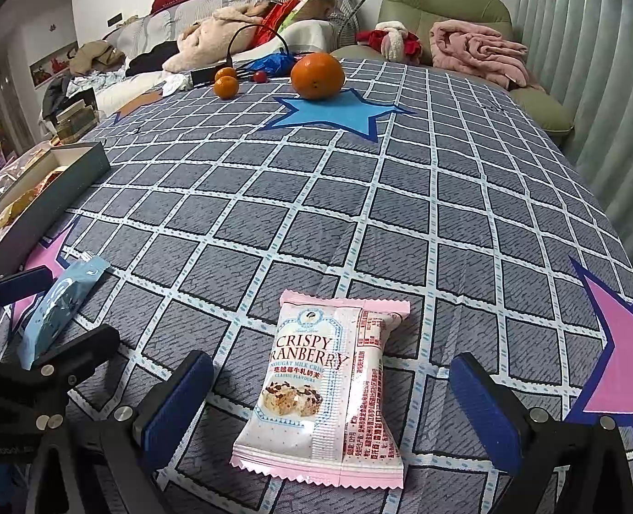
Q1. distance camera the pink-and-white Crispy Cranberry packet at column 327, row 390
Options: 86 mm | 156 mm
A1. 86 mm

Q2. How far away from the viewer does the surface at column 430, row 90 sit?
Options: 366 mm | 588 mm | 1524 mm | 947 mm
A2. 366 mm

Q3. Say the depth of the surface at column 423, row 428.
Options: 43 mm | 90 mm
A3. 90 mm

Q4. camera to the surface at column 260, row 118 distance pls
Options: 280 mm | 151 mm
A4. 280 mm

